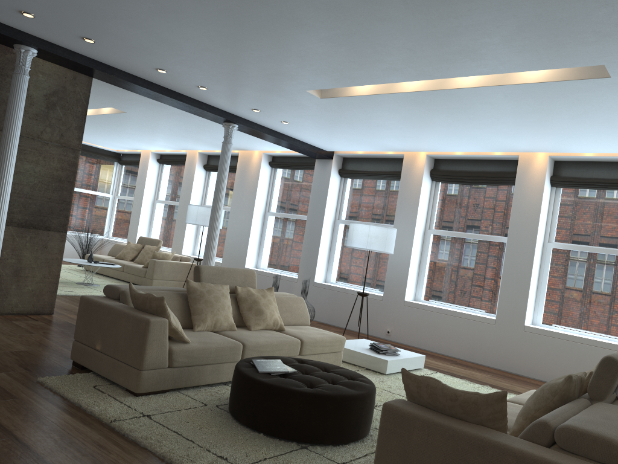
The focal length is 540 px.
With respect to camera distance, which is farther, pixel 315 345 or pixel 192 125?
pixel 192 125

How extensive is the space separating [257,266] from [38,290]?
5135 millimetres

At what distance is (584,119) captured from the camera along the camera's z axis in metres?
5.48

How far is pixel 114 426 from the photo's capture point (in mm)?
3269

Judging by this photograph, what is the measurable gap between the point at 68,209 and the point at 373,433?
456 centimetres

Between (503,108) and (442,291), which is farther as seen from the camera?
(442,291)

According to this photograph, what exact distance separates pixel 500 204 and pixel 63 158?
6.02 metres

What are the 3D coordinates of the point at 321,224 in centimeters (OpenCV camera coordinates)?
(22, -14, 961)

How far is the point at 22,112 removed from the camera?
18.5 feet

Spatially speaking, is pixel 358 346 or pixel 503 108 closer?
pixel 503 108

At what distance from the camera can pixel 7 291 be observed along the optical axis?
599cm

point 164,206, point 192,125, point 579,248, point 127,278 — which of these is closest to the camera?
point 579,248

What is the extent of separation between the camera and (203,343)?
4326 millimetres

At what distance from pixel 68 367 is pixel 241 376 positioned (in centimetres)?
167

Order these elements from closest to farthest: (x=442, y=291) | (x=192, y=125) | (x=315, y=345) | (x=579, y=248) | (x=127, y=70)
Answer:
(x=315, y=345) < (x=127, y=70) < (x=579, y=248) < (x=442, y=291) < (x=192, y=125)

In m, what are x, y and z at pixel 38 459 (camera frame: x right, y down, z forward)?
(-1.38, 1.15, 2.72)

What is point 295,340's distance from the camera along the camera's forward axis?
16.9ft

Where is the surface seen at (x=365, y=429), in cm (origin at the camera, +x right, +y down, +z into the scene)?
(39, 136, 367)

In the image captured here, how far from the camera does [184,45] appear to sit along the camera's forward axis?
5.11 metres

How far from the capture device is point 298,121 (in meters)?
7.55

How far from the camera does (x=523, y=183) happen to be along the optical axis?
24.5 feet

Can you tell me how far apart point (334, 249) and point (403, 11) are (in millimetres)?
6319

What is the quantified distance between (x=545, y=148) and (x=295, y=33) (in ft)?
13.3
